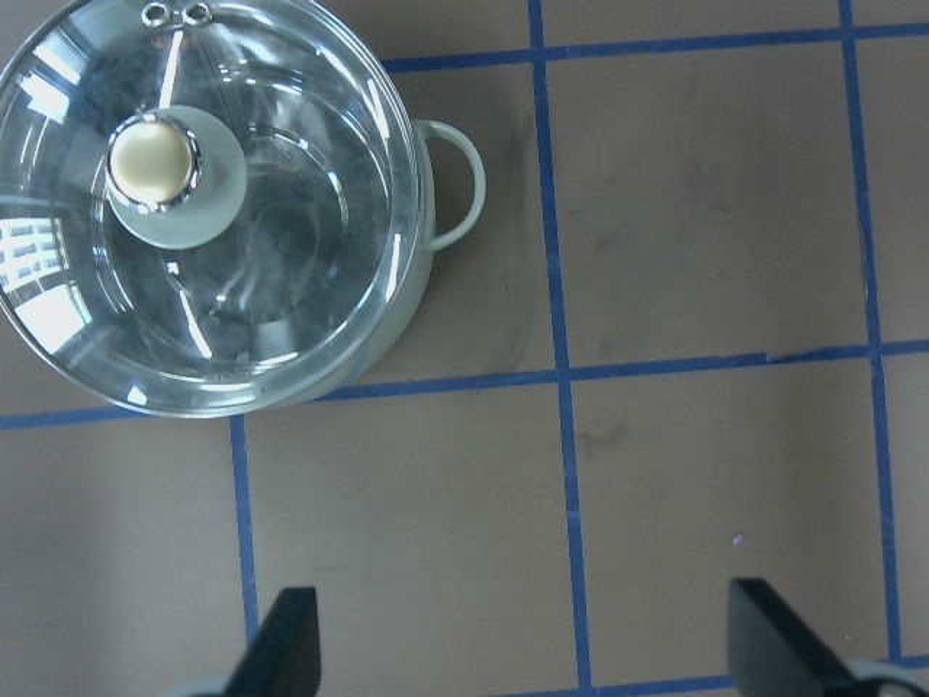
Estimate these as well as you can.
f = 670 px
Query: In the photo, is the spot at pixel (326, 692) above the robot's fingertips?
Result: No
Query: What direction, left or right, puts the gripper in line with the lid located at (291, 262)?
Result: Left
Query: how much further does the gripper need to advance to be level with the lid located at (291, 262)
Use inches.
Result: 11.7 in
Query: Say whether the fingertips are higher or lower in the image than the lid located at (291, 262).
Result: Lower
